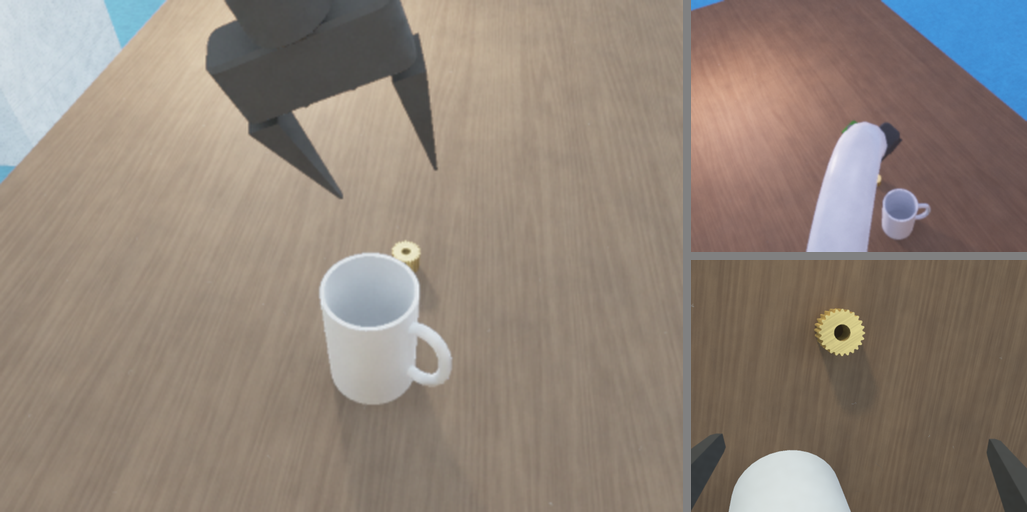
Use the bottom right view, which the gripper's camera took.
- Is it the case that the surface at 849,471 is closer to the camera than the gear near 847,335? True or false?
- False.
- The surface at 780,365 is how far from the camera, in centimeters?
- The camera is 23.6cm from the surface at 780,365.
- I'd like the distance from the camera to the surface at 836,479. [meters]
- The surface at 836,479 sits about 0.246m away.
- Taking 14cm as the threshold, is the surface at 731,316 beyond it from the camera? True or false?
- True.
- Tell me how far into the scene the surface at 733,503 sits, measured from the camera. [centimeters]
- It's 21.9cm away.
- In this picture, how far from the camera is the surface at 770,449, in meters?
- About 0.247m.
